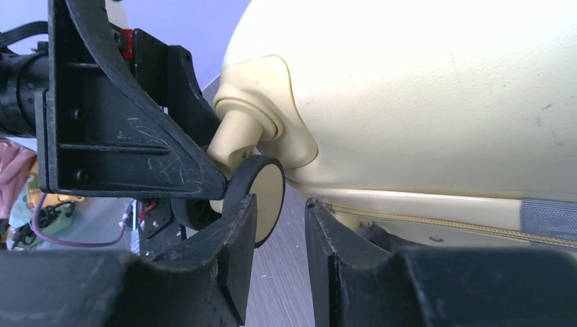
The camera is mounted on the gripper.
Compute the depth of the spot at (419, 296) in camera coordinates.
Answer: 3.1 cm
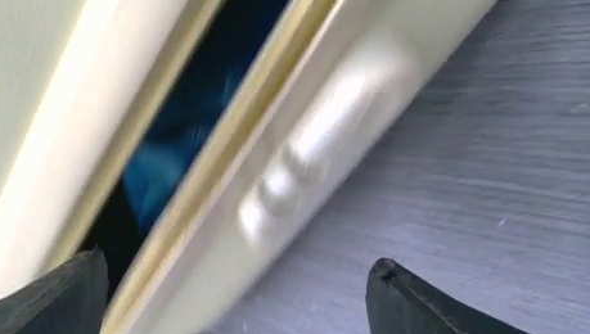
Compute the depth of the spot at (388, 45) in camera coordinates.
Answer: 16.8 cm
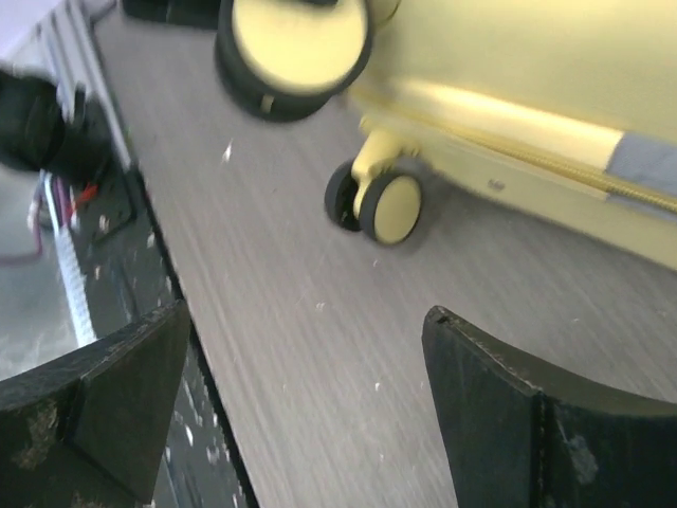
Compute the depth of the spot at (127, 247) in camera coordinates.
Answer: 46.7 cm
